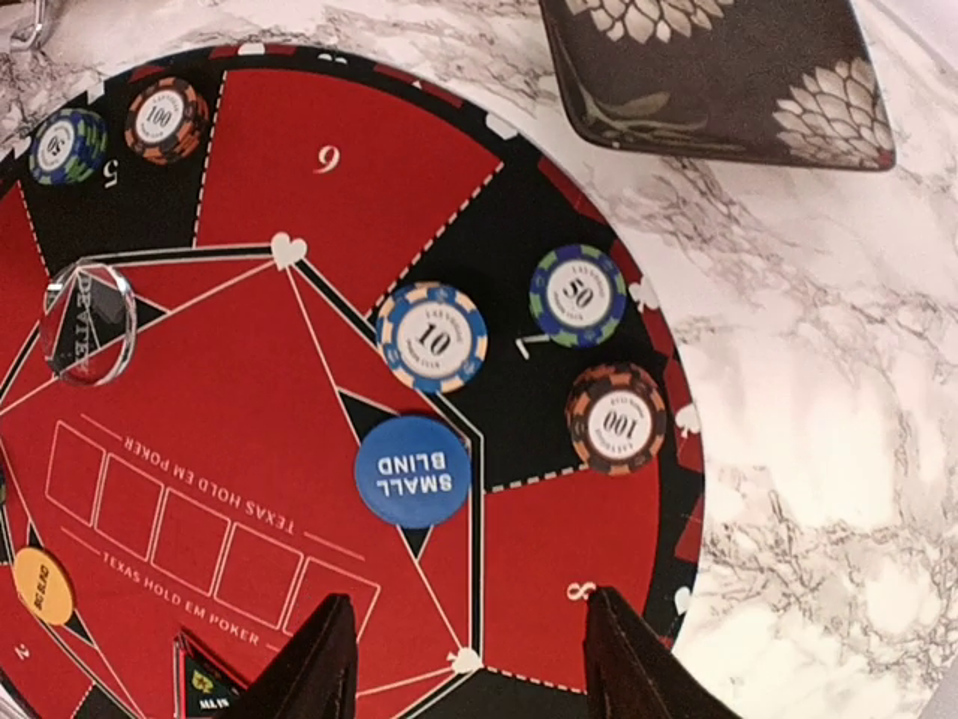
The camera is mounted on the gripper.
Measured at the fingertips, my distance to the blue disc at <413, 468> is 11.8 cm.
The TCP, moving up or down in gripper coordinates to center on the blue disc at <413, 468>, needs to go 4.5 cm down.
